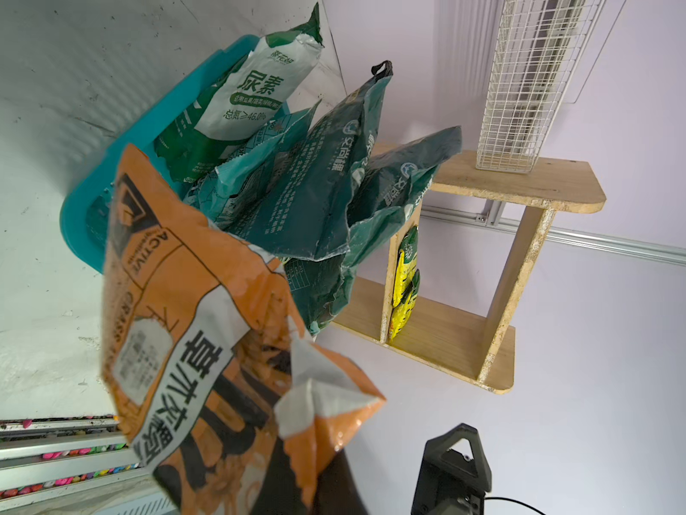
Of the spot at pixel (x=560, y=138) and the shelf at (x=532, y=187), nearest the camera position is the shelf at (x=532, y=187).
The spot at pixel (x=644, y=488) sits 0.650 meters from the camera.
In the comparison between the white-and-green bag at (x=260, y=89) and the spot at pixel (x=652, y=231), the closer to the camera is the white-and-green bag at (x=260, y=89).
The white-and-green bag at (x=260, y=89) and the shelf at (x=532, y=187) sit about 0.421 meters from each other.
